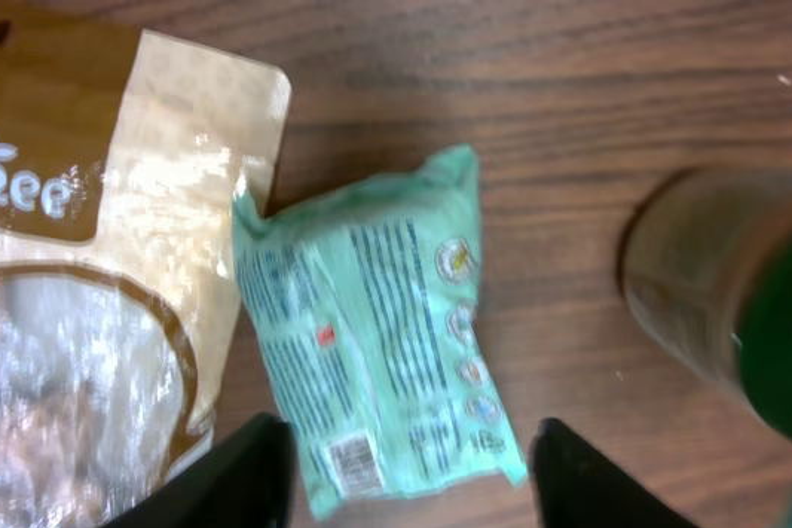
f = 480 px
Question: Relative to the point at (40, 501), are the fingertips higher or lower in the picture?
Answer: higher

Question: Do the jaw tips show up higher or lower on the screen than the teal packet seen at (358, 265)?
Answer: lower

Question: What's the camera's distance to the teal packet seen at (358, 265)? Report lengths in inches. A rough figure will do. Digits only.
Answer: 5

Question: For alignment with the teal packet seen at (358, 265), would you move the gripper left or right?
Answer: left

